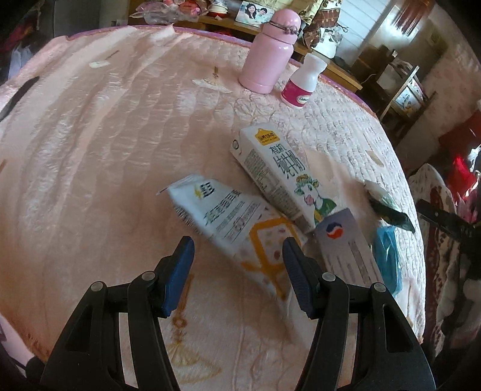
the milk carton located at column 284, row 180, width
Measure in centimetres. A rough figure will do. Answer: Probably around 5 cm.
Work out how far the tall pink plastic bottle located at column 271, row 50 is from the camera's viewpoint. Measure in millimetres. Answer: 218 mm or so.
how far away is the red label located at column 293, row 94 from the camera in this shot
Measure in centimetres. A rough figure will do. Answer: I'd say 28 cm.
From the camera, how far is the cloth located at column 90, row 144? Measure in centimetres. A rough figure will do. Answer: Looks like 16 cm.
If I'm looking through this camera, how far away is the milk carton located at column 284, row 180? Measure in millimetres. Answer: Maybe 161 mm.
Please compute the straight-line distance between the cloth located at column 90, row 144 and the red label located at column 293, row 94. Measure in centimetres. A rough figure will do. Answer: About 32 cm apart.
